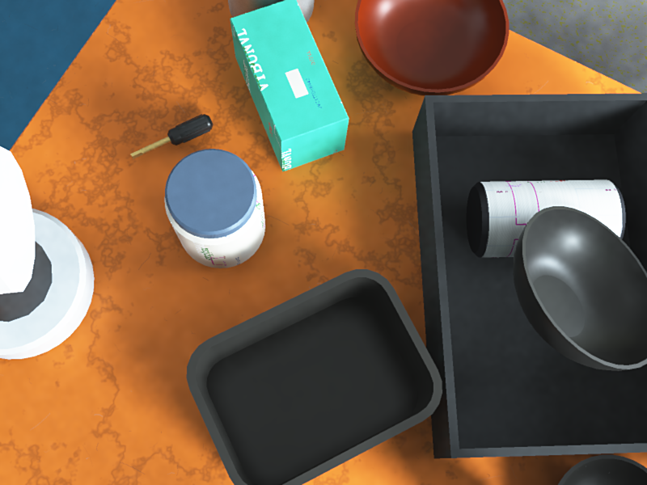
Q1. How far away does the bin seen at (x=314, y=381) sit from the point where this was shot, in centimetres? Roughly is fine. Leave out the unit.
A1. 66

Q2. Estimate the camera's range to point (x=340, y=457). Use centimetres. Roughly is fine. Leave out the unit.
A2. 57

Q3. Say how far point (x=468, y=419) is from the bowl seen at (x=582, y=289). Use centimetres. Roughly is fine. Leave out the unit.
A3. 15

Q4. Range to the screwdriver seen at (x=180, y=133), in centimetres? Roughly is fine. Leave out the unit.
A4. 70

Q5. From where this photo was taken, how far away is the bowl seen at (x=582, y=289), in centimetres? Roughly is fine. Leave out the unit.
A5. 64

